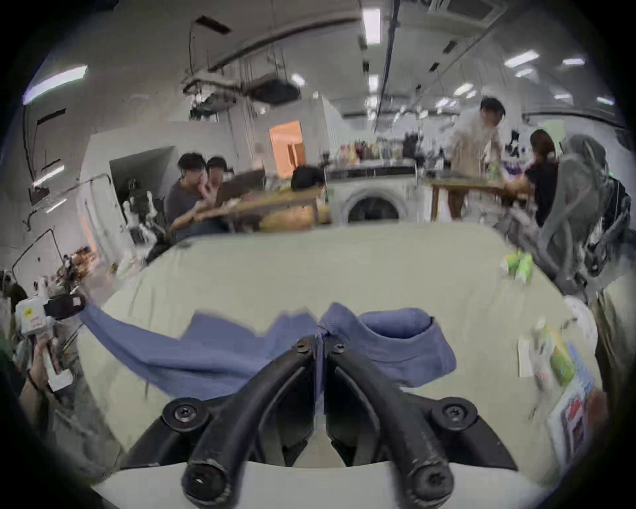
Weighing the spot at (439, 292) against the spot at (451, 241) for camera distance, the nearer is the spot at (439, 292).
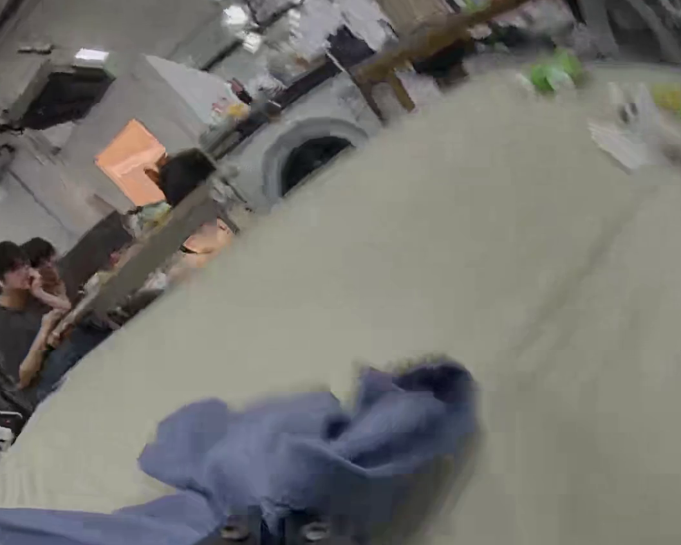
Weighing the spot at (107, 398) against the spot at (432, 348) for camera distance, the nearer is the spot at (432, 348).
